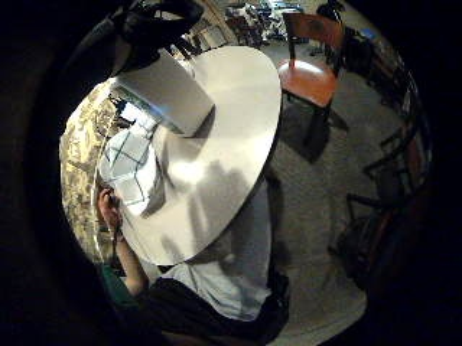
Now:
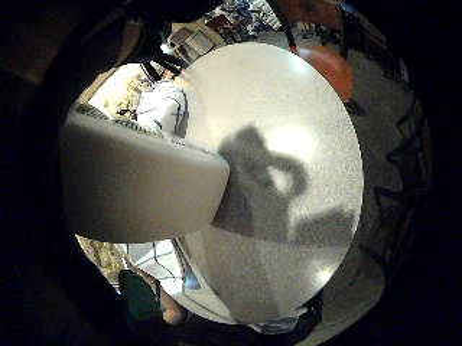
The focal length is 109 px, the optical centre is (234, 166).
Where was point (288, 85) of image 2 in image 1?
[250, 68]
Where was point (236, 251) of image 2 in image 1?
[204, 138]
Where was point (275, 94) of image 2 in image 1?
[243, 71]
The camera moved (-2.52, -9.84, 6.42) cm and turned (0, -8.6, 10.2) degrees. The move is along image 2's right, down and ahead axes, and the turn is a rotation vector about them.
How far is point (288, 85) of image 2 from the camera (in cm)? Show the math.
Same point in image 1: (250, 68)
Lens distortion: too large to triangulate
Estimated depth ≈ 6.7 cm
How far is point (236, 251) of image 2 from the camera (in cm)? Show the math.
Same point in image 1: (204, 138)
Lens distortion: too large to triangulate
Estimated depth ≈ 7.3 cm
